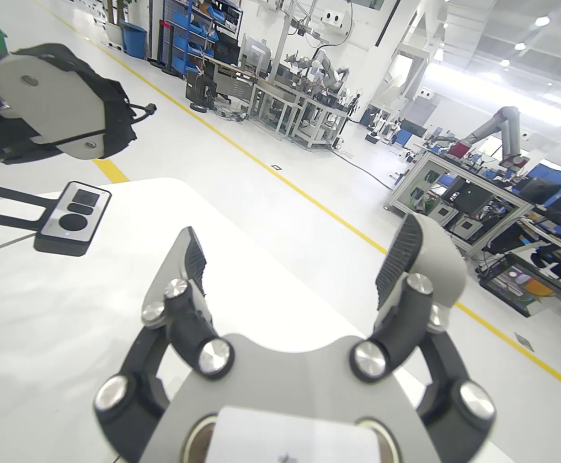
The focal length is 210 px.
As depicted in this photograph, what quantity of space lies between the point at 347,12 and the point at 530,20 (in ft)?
11.826

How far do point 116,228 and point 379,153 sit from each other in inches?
250.74

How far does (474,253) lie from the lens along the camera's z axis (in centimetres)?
242.4

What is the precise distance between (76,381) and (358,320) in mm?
1356

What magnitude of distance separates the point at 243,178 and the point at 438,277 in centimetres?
220.9

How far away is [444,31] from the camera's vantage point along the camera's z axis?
4.239 metres

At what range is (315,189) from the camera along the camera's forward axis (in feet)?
8.350

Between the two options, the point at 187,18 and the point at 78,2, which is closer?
the point at 187,18

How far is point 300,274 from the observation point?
57.36 inches

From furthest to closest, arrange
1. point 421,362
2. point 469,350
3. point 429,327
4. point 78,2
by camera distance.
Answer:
point 78,2, point 469,350, point 421,362, point 429,327

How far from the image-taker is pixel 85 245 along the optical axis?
203 mm

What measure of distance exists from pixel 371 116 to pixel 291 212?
18.589 feet

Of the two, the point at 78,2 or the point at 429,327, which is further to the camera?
the point at 78,2

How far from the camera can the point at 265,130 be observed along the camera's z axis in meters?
3.684

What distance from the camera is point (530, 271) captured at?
1.893m

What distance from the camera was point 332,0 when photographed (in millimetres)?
4244

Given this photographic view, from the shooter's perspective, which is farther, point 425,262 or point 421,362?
point 421,362

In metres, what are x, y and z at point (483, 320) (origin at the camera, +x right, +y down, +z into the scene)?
(1.744, 0.756, 1.705)

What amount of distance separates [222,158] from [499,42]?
264.05 inches

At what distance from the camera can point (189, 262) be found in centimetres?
10.1

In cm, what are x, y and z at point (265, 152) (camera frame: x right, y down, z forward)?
(-20.1, -117.2, 290.0)

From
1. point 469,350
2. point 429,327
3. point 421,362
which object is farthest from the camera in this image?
point 469,350

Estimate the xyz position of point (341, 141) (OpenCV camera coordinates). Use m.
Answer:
(1.532, -2.250, 4.745)
